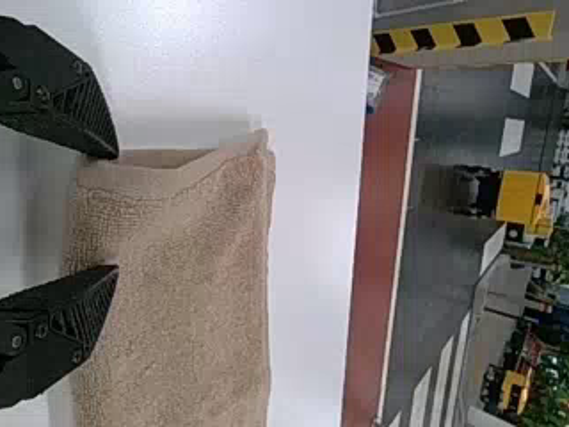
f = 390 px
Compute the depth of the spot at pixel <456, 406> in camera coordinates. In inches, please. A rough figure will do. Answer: About 256 in.
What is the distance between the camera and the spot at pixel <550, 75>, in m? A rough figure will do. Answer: Around 9.42 m.
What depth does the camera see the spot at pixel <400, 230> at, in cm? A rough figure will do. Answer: Around 307 cm.
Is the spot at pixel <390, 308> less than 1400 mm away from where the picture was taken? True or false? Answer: False
